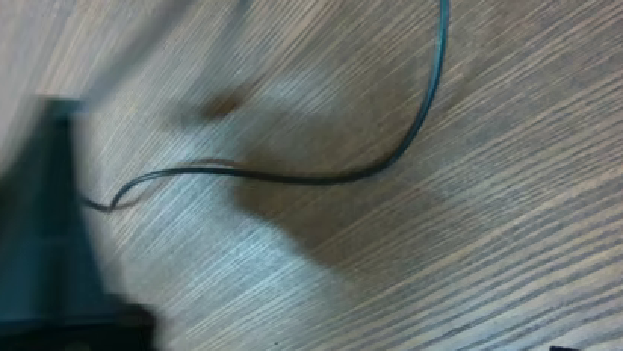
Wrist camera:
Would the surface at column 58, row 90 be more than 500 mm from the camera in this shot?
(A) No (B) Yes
A
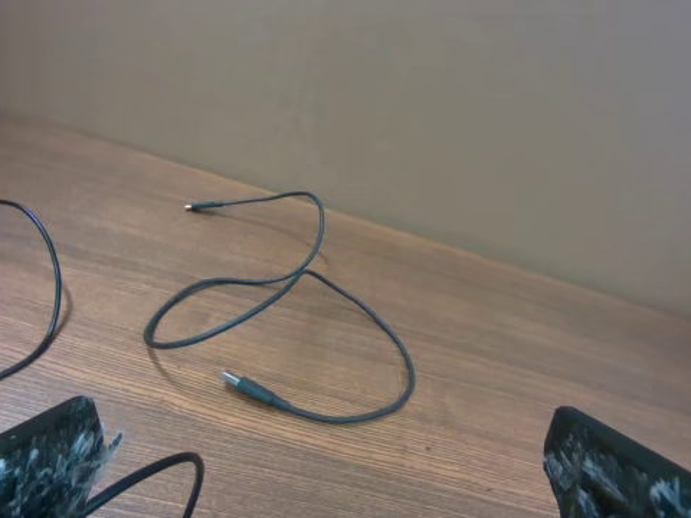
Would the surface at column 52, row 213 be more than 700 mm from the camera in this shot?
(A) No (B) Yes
A
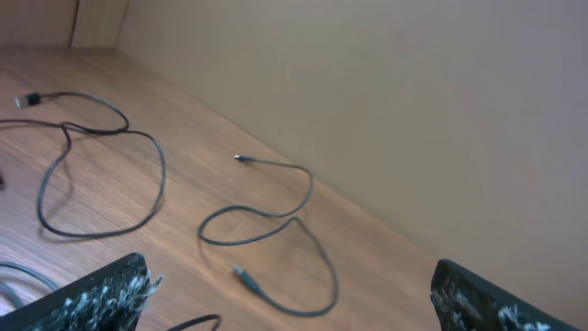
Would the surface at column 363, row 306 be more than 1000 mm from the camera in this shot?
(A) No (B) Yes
A
